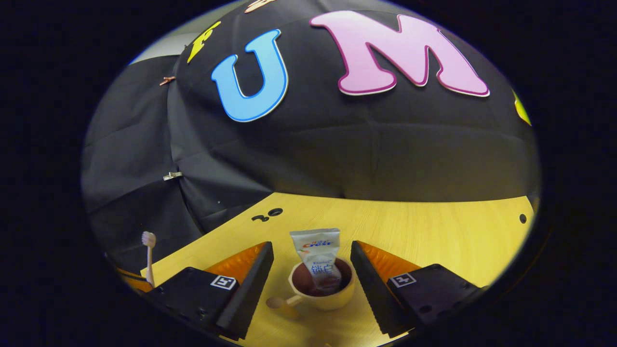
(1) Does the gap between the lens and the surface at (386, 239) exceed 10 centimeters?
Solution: yes
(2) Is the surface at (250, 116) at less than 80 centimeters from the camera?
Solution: yes
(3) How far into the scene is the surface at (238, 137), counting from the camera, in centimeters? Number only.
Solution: 49.8
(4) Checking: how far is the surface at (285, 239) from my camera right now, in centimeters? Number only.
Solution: 38.0
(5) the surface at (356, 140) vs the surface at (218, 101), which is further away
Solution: surface at (218, 101)
